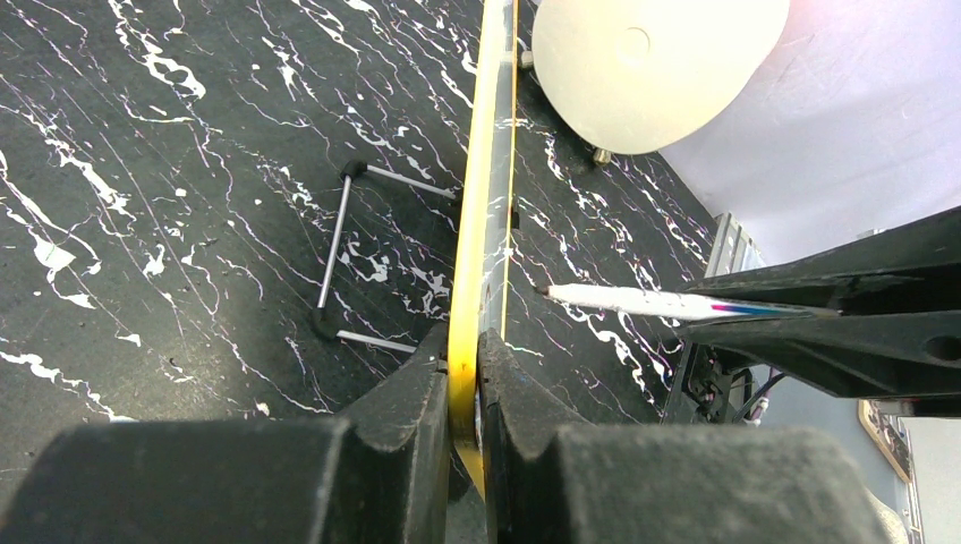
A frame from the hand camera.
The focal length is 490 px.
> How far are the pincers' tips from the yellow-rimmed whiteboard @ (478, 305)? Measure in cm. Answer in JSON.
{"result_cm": 2.9}
